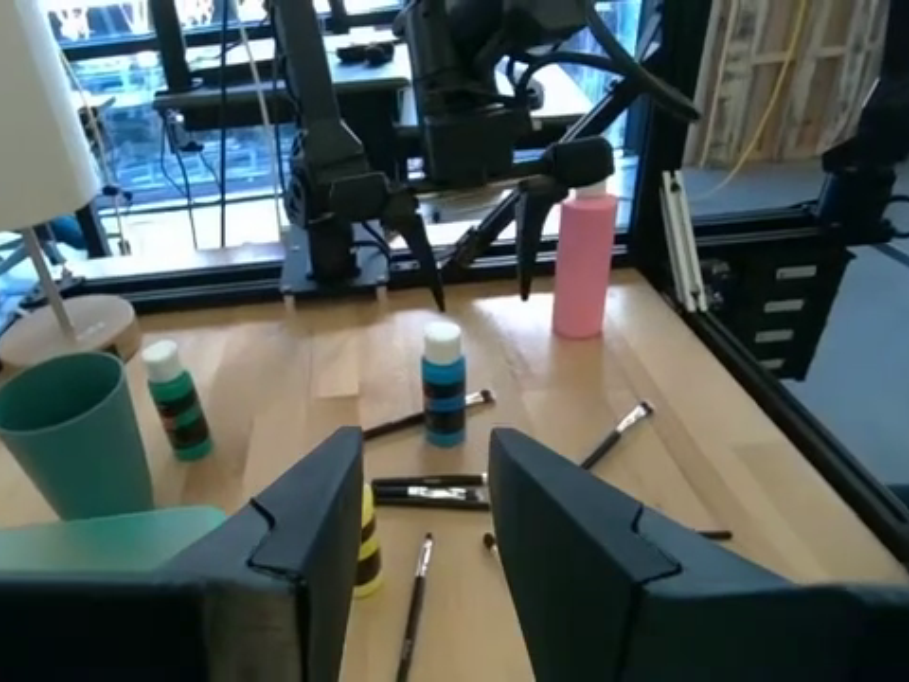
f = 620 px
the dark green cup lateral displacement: Left 22 cm.
